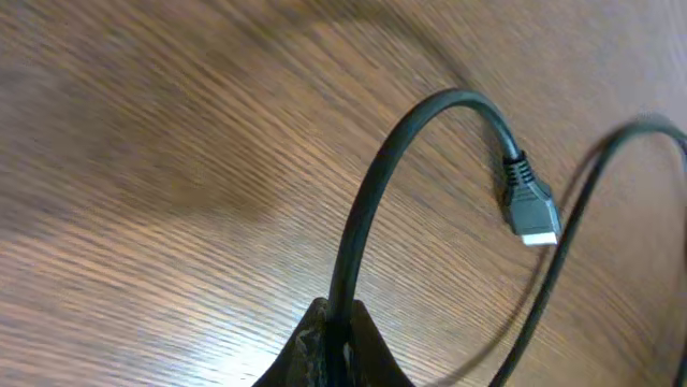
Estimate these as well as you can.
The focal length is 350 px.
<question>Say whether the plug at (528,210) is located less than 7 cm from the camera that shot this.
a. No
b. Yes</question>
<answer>a. No</answer>
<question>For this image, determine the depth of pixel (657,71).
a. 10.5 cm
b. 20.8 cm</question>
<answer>b. 20.8 cm</answer>
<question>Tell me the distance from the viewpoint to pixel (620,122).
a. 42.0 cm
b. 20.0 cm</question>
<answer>b. 20.0 cm</answer>
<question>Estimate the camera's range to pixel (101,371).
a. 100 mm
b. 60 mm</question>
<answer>a. 100 mm</answer>
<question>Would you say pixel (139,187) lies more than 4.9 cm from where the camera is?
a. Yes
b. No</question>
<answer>a. Yes</answer>
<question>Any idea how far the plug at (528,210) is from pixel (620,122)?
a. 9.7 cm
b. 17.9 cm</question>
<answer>a. 9.7 cm</answer>
